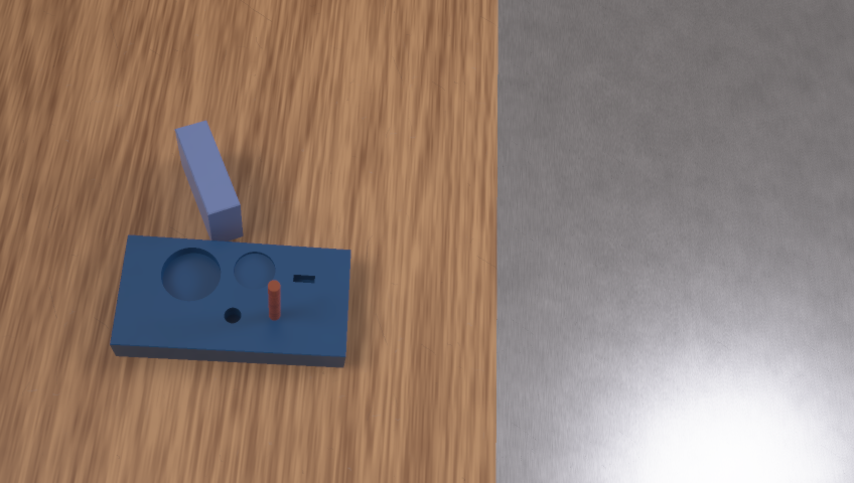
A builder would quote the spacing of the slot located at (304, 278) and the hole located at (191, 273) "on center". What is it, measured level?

roughly 0.07 m

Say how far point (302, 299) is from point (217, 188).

roughly 0.09 m

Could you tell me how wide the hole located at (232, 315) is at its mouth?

roughly 0.01 m

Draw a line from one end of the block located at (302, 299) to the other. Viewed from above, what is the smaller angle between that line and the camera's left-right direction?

roughly 1°

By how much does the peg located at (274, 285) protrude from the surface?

roughly 0.05 m

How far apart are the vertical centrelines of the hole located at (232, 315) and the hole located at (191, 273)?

roughly 0.04 m

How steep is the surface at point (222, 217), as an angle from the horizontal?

roughly 90°

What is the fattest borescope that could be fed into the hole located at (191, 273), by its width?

roughly 0.04 m

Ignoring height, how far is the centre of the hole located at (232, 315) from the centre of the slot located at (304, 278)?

roughly 0.05 m

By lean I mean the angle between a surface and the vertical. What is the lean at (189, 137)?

roughly 90°

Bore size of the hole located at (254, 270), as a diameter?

roughly 0.03 m

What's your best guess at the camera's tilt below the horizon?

roughly 64°

